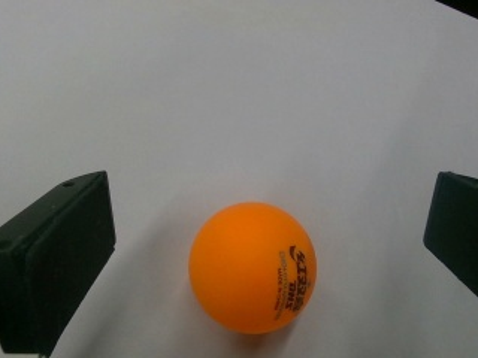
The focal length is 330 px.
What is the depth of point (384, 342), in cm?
11.8
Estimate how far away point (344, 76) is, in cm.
18.6
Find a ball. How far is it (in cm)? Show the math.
Pixel: (254, 267)
Edges: (206, 221), (297, 312)
Size in the image = sqrt((297 - 206)^2 + (312 - 221)^2) = 129 px
Physical size ≈ 3.7 cm
Depth = focal length * physical size / size in the image = 330 * 3.7 / 129 = 9.5 cm
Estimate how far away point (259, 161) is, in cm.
14.9
